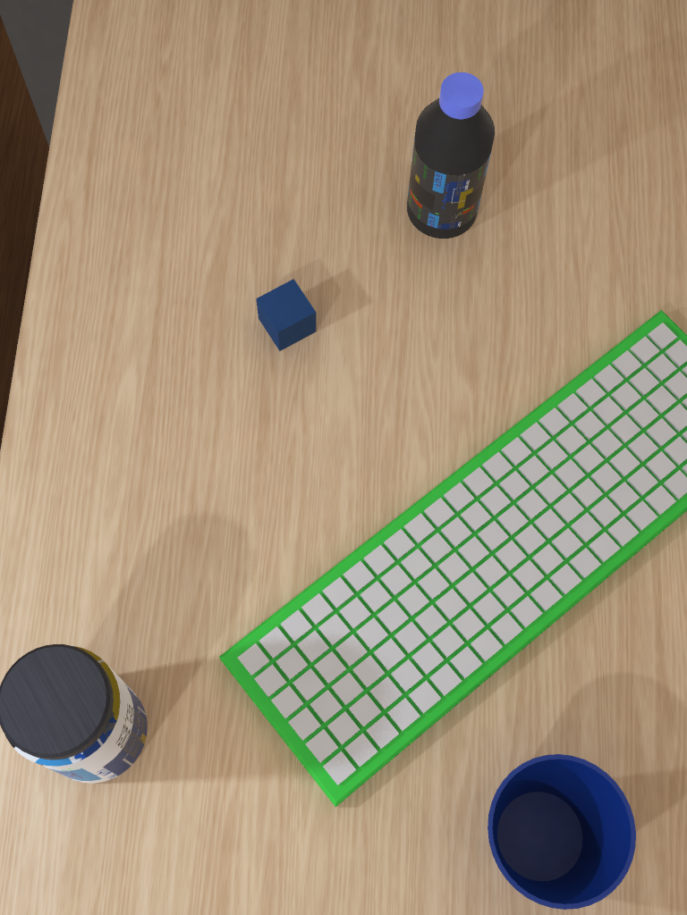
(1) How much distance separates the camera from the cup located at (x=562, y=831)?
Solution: 80 centimetres.
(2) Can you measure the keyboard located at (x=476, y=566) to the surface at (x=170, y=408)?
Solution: 26 centimetres.
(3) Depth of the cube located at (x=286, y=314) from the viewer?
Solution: 90 centimetres.
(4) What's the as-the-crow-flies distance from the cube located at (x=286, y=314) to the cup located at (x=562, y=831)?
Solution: 42 centimetres.
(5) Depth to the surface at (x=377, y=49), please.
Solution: 103 centimetres.
